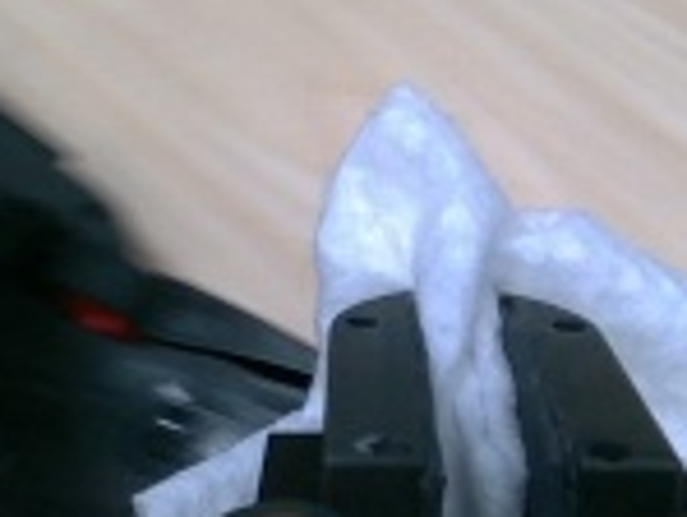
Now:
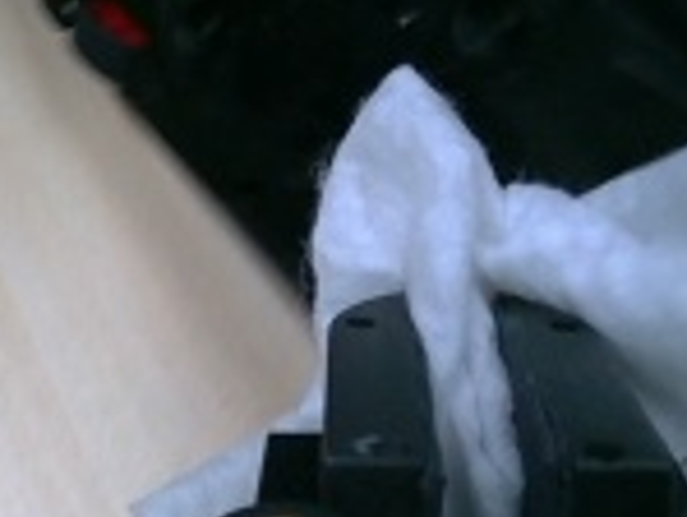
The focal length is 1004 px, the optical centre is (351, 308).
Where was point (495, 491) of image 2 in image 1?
moved
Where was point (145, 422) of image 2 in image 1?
out of view
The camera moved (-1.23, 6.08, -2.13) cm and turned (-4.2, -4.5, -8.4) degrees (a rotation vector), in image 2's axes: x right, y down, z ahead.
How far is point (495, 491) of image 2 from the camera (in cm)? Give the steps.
Match in image 1: it moved, so can't triangulate
Depth ≈ 8.9 cm
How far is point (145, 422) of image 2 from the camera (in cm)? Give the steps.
Match in image 1: out of view, so can't triangulate
Depth ≈ 14.6 cm
